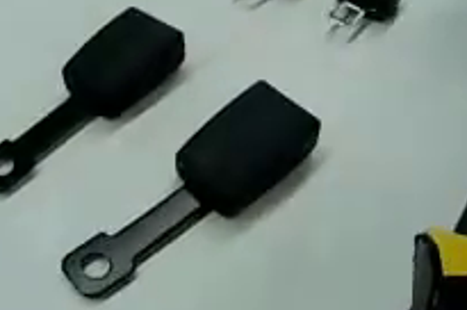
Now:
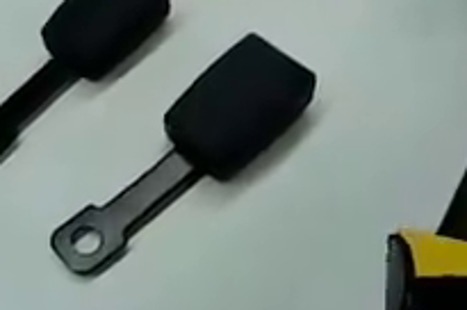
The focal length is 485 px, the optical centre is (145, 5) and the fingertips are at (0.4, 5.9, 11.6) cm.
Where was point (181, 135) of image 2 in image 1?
[191, 173]
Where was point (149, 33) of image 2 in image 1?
[164, 76]
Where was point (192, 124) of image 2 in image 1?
[202, 162]
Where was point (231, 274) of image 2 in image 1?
[234, 304]
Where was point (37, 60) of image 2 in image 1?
[57, 97]
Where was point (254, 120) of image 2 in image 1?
[260, 162]
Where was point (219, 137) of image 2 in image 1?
[227, 176]
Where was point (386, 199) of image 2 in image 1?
[384, 240]
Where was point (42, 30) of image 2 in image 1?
[63, 70]
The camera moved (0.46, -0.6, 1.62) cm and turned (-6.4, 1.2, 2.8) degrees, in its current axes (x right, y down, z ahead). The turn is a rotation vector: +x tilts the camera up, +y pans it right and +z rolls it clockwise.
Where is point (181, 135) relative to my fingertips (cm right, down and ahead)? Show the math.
In image 1: (191, 173)
Lens distortion: too large to triangulate
Depth by eye ≈ 23.5 cm
Right of the camera ≈ 1.8 cm
Down from the camera ≈ 6.5 cm
From the fingertips = (right, down, depth) − fingertips = (1.8, 6.5, 23.5) − (0.4, 5.9, 11.6) = (1.4, 0.6, 11.9) cm
Between the fingers? no
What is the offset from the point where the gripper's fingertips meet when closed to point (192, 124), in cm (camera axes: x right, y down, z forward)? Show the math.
In image 1: (202, 162)
Lens distortion: too large to triangulate
Depth by eye ≈ 23.6 cm
Right of the camera = (x − centre x) × depth ÷ focal length = (192 − 145) × 23.6 ÷ 485 = 2.3 cm
Down from the camera = (y − centre y) × depth ÷ focal length = (124 − 5) × 23.6 ÷ 485 = 5.8 cm
From the fingertips = (right, down, depth) − fingertips = (2.3, 5.8, 23.6) − (0.4, 5.9, 11.6) = (1.9, -0.1, 12.0) cm
Between the fingers? no
